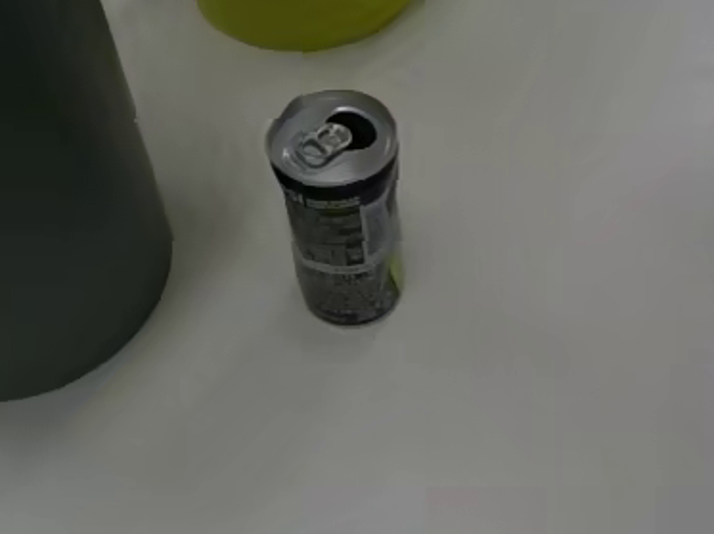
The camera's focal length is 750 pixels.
Prompt: With the gripper opened to 70mm, will the can at 337,175 fit between the fingers?
Response: Yes

Prompt: What length does the can at 337,175 have? In millimetres, please.
Response: Approx. 111mm

Prompt: Give me the depth of the can at 337,175. In millimetres, please.
Response: Approx. 288mm

